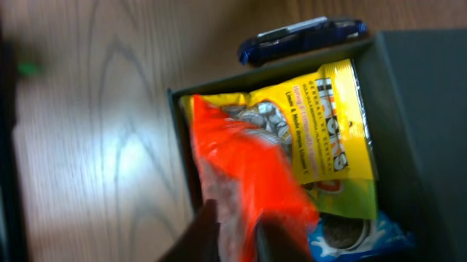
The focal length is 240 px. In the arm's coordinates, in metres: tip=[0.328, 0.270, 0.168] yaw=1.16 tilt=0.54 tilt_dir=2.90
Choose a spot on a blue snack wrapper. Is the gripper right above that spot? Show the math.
Blue snack wrapper: pixel (347, 239)
Where the gripper would land: (247, 176)
Error right in the image: about 0.094 m
Error up in the image: about -0.052 m
Image right, in the arm's axes = (cos(yaw), sin(yaw)) = (cos(1.16), sin(1.16)) = (0.399, 0.917)
Image up, in the arm's axes = (-sin(yaw), cos(yaw)) = (-0.917, 0.399)
Move = error right * image right + error up * image up = 0.094 * (0.399, 0.917) + (-0.052) * (-0.917, 0.399) = (0.085, 0.065) m
New position = tip + move = (0.328, 0.270) + (0.085, 0.065) = (0.413, 0.335) m
Distance to move = sqrt(0.085^2 + 0.065^2) = 0.107 m
Lined up (within 0.02 m)? 0.107 >= 0.02, so no
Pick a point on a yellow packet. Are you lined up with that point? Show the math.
Yellow packet: pixel (305, 108)
Where the gripper would land: (247, 176)
Error right in the image: about 0.055 m
Error up in the image: about 0.067 m
Image right, in the arm's axes = (cos(yaw), sin(yaw)) = (cos(1.16), sin(1.16)) = (0.399, 0.917)
Image up, in the arm's axes = (-sin(yaw), cos(yaw)) = (-0.917, 0.399)
Move = error right * image right + error up * image up = 0.055 * (0.399, 0.917) + 0.067 * (-0.917, 0.399) = (-0.039, 0.077) m
New position = tip + move = (0.328, 0.270) + (-0.039, 0.077) = (0.289, 0.347) m
Distance to move = sqrt((-0.039)^2 + 0.077^2) = 0.086 m
Lined up (within 0.02 m)? 0.086 >= 0.02, so no
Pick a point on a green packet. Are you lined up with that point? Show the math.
Green packet: pixel (343, 197)
Where the gripper would land: (247, 176)
Error right in the image: about 0.090 m
Error up in the image: about -0.013 m
Image right, in the arm's axes = (cos(yaw), sin(yaw)) = (cos(1.16), sin(1.16)) = (0.399, 0.917)
Image up, in the arm's axes = (-sin(yaw), cos(yaw)) = (-0.917, 0.399)
Move = error right * image right + error up * image up = 0.090 * (0.399, 0.917) + (-0.013) * (-0.917, 0.399) = (0.048, 0.077) m
New position = tip + move = (0.328, 0.270) + (0.048, 0.077) = (0.376, 0.347) m
Distance to move = sqrt(0.048^2 + 0.077^2) = 0.091 m
Lined up (within 0.02 m)? 0.091 >= 0.02, so no
